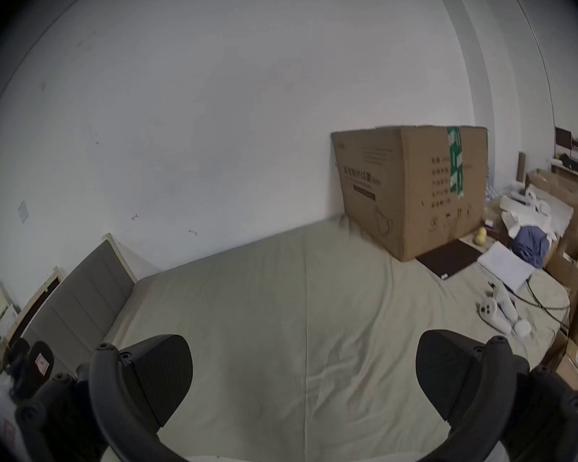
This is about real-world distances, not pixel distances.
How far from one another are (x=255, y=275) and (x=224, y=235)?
1.375 ft

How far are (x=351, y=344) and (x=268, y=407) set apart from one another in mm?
264

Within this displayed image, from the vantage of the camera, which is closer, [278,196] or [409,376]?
[409,376]

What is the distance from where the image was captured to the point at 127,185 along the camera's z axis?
0.94m

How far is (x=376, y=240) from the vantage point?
868mm

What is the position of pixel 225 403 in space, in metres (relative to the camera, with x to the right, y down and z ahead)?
(-0.171, 0.433, 0.373)

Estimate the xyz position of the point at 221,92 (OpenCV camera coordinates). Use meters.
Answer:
(-0.358, -0.719, 0.859)

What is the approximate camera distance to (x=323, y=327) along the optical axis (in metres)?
0.54

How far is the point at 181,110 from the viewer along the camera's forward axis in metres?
0.86

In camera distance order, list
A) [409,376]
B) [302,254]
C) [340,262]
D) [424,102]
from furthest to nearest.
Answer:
[424,102] → [302,254] → [340,262] → [409,376]

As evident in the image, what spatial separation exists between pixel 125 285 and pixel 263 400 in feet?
3.89

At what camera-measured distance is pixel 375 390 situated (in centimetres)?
32.8

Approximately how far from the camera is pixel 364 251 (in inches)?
32.07

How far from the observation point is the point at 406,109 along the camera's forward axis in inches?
40.00

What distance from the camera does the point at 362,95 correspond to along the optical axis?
961mm

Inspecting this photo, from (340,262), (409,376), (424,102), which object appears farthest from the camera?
(424,102)

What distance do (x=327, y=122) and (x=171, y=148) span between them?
860mm

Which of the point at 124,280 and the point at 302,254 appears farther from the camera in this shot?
the point at 124,280

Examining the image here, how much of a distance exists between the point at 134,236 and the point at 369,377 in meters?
1.40

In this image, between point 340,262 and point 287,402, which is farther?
point 340,262

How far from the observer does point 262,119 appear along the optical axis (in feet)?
3.14

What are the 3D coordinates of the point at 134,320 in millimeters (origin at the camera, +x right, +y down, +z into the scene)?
(-769, 424, 745)

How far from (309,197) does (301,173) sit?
0.15 metres
